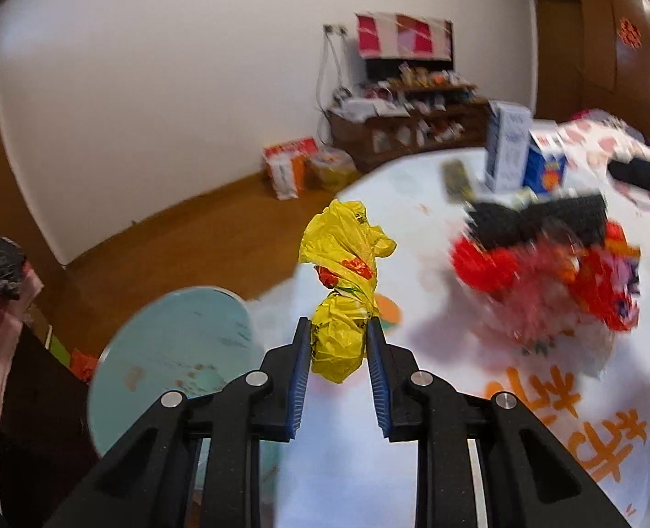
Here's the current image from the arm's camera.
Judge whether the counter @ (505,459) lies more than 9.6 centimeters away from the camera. no
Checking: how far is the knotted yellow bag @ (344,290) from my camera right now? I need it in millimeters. 135 millimeters
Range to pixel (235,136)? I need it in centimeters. 172.0 centimeters
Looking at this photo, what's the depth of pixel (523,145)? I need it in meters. 0.305 meters
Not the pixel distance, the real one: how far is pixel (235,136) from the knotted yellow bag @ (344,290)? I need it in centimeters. 191.5 centimeters
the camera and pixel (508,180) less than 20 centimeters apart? no
